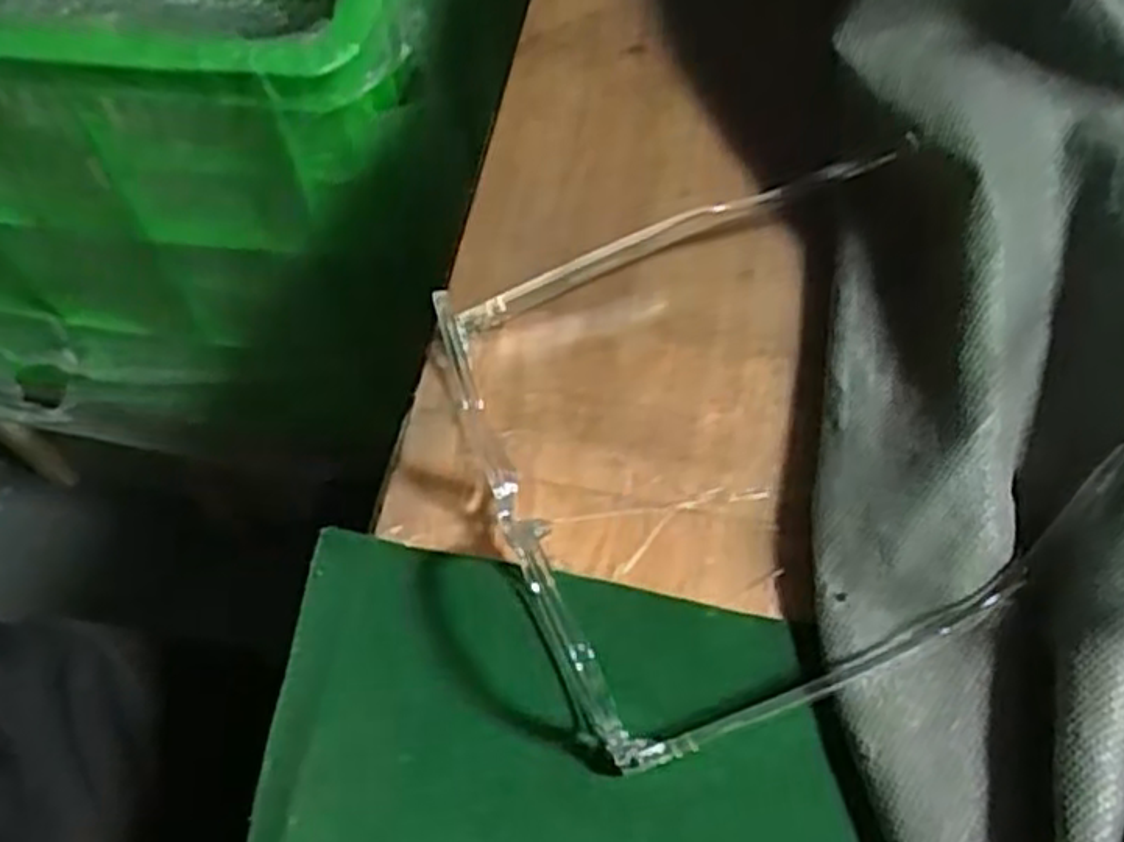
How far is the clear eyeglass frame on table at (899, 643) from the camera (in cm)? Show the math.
Edges: (564, 691), (1123, 453)
Real size ≈ 17.9 cm
Size in pixels = √((1123 - 564)² + (691 - 453)²) = 608 px
Focal length ≈ 1050 px
Distance = focal length · real size / size in pixels = 1050 · 17.9 / 608 = 30.9 cm
